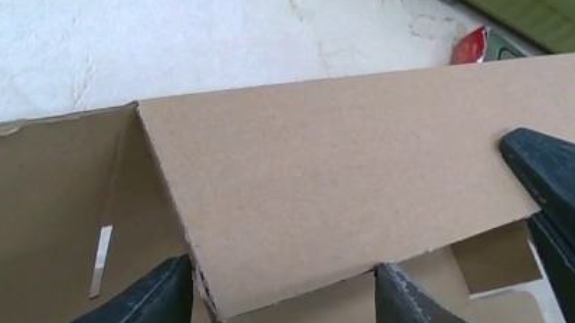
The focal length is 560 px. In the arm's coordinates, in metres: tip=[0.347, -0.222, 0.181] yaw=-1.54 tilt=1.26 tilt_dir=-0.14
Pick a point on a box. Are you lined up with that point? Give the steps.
Box: at (290, 186)
Where the gripper would land, going straight down: (282, 273)
Gap right in the picture ≈ 0.002 m
Gap up in the picture ≈ 0.025 m
Picture right, in the arm's axes = (cos(yaw), sin(yaw)) = (cos(-1.54), sin(-1.54)) = (0.031, -1.000)
Picture up, in the arm's axes = (-sin(yaw), cos(yaw)) = (1.000, 0.031)
Move = gap right × picture right + gap up × picture up = 0.002 × (0.031, -1.000) + 0.025 × (1.000, 0.031) = (0.025, -0.001) m
Goal = tip + move = (0.347, -0.222) + (0.025, -0.001) = (0.372, -0.223) m
Distance to move = √(0.025² + (-0.001)²) = 0.025 m
Lined up (within 0.02 m)? 0.025 ≥ 0.02, so no
